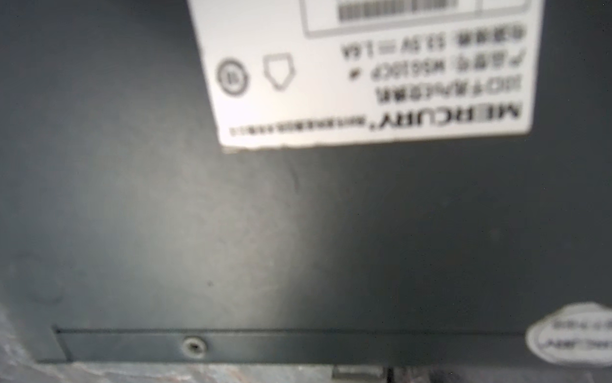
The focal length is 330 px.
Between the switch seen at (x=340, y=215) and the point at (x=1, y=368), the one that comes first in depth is the switch seen at (x=340, y=215).
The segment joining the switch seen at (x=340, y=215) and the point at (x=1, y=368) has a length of 0.15 m.
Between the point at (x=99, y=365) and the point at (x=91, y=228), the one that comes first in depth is the point at (x=91, y=228).
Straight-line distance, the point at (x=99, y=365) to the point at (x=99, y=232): 0.08 m.
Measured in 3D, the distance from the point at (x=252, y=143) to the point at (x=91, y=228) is 0.04 m.
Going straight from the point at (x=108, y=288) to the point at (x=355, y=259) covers 0.05 m.
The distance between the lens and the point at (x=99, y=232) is 0.07 m.
